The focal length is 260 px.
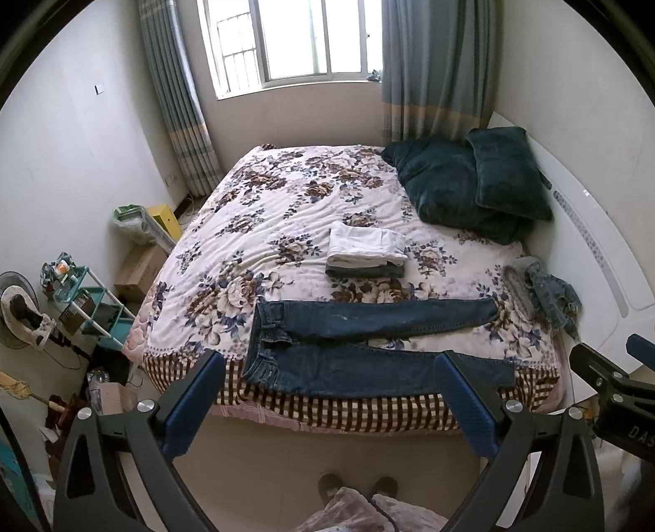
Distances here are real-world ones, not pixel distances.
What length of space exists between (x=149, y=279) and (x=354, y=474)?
5.500ft

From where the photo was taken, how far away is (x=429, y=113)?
59.31 inches

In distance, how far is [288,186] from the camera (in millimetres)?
1347

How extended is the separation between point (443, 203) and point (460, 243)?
188 millimetres

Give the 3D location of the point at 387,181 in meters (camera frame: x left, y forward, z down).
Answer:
(-0.327, 1.322, -0.469)

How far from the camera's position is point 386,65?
1274 mm

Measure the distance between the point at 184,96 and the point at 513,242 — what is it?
245.5 centimetres

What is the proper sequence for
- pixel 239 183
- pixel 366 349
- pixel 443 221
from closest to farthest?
1. pixel 366 349
2. pixel 443 221
3. pixel 239 183

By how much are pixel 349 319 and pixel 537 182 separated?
105.2 cm

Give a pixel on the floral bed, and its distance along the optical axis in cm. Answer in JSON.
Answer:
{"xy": [285, 211], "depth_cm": 117.5}

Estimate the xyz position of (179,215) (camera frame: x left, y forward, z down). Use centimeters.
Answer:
(140.7, 210.1, -49.4)

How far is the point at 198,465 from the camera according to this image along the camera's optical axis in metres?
0.78

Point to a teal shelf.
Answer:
(90, 307)

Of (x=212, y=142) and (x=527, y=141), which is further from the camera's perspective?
(x=212, y=142)

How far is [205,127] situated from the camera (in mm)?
1746

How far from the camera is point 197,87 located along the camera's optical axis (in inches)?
60.51

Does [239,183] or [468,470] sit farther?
[239,183]

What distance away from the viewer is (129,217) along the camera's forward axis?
1.35m

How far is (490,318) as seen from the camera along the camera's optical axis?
0.75 metres
